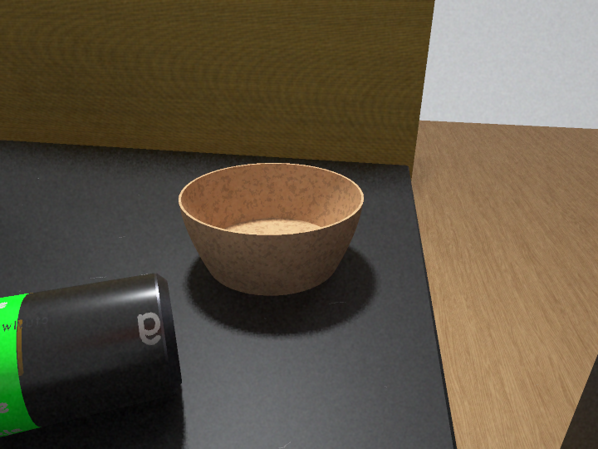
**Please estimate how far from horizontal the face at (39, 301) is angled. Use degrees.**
approx. 2°

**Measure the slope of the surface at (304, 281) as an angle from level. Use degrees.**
approx. 68°

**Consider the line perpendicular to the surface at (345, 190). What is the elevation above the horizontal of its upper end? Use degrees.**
approx. 9°

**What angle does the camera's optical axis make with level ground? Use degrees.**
approx. 26°

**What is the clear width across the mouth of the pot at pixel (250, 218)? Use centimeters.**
approx. 11 centimeters

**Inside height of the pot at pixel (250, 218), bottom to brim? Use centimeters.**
approx. 4 centimeters

